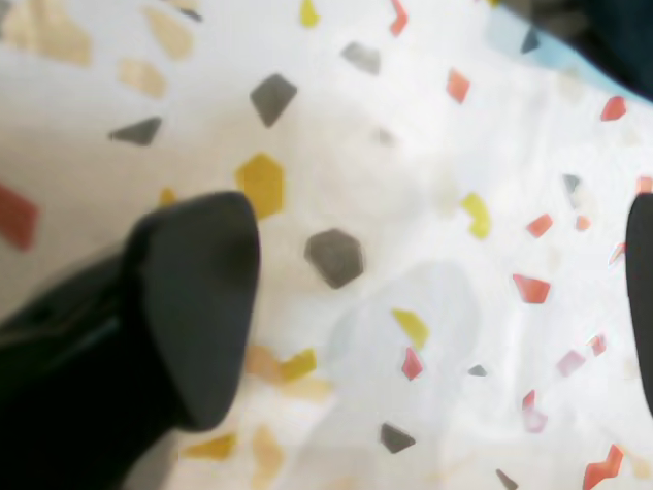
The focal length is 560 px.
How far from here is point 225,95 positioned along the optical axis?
0.442 ft

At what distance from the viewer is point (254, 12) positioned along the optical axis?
13.7 centimetres

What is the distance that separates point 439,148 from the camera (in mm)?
148

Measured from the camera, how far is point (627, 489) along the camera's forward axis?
0.156m

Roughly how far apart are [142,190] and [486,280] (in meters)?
0.086

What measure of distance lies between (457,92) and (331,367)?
80 millimetres

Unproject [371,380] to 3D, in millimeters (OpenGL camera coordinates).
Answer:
(12, -34, -140)

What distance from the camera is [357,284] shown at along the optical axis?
141 mm

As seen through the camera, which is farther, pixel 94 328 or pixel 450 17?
pixel 450 17

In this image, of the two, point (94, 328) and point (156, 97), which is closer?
point (94, 328)

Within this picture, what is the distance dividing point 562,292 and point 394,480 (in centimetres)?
7.1

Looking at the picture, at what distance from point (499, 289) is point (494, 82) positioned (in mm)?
58

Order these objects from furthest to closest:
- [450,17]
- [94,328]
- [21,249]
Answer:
1. [450,17]
2. [21,249]
3. [94,328]

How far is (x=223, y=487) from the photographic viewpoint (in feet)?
0.422

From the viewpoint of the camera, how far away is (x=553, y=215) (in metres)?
0.156

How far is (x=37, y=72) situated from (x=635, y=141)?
159 millimetres

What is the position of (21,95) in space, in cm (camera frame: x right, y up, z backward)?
(-5.7, 2.9, -12.5)

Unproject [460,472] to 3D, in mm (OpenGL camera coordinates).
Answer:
(35, -61, -144)

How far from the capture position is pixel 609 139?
162 millimetres

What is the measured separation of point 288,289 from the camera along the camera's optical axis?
13.6cm

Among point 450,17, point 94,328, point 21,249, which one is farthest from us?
point 450,17
